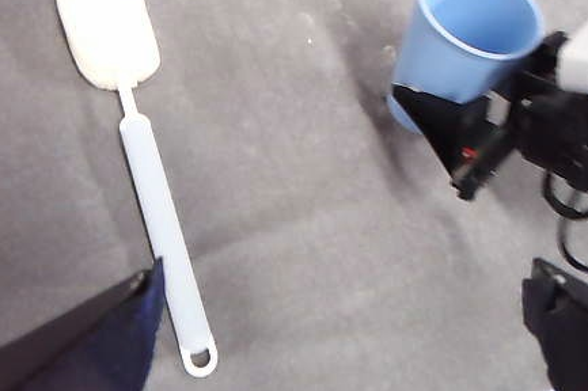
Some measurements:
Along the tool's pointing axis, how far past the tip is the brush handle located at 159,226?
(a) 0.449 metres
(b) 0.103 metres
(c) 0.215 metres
(c)
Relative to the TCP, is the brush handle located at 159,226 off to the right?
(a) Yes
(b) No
(b)
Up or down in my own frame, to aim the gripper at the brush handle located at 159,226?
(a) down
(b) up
(a)
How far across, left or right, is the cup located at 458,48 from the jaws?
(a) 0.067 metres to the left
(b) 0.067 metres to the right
(b)
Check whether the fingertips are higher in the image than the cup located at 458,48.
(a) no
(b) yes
(a)
